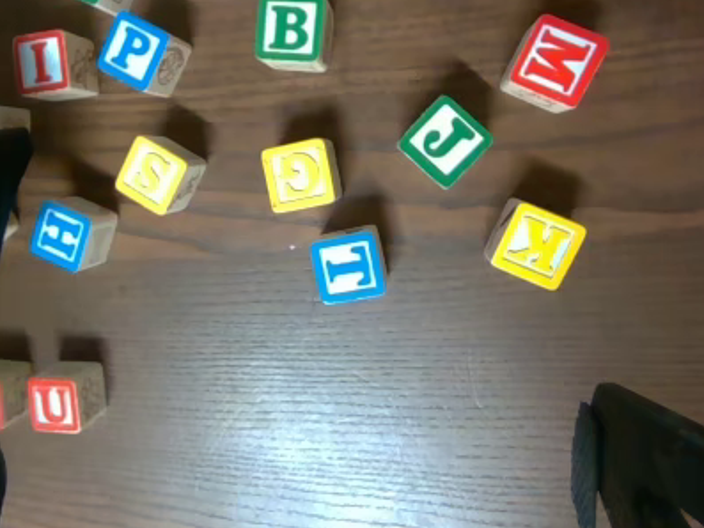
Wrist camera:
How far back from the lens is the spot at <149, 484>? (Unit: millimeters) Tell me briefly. 335 mm.
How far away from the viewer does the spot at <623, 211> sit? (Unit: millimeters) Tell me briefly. Depth: 281 mm.
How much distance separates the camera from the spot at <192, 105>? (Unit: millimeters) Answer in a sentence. The camera is 292 mm from the spot at <192, 105>.
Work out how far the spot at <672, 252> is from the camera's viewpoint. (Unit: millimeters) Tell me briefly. Depth: 282 mm.
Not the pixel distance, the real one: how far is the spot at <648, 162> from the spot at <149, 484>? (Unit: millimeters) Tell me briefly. Somewhere around 315 mm.
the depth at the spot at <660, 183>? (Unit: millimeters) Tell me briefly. 277 mm.
